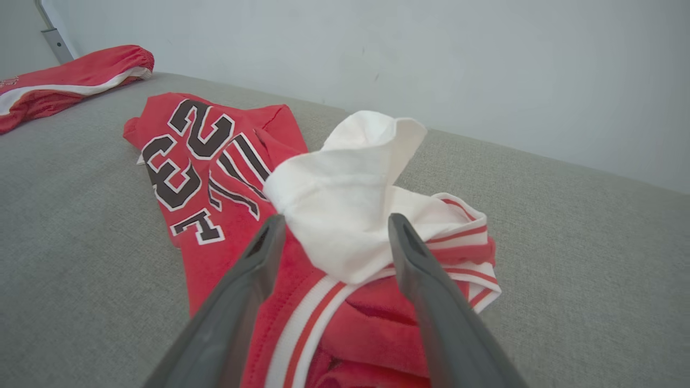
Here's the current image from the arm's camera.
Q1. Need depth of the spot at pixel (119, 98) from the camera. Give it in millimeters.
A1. ~371 mm.

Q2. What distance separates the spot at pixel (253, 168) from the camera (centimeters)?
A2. ~16.4 cm.

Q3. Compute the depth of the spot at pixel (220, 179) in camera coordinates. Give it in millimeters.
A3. ~165 mm.

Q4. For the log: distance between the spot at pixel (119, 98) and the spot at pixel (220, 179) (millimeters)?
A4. ~345 mm.

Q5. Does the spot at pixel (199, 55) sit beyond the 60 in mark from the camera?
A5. No.

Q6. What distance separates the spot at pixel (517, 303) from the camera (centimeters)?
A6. ~15.7 cm.

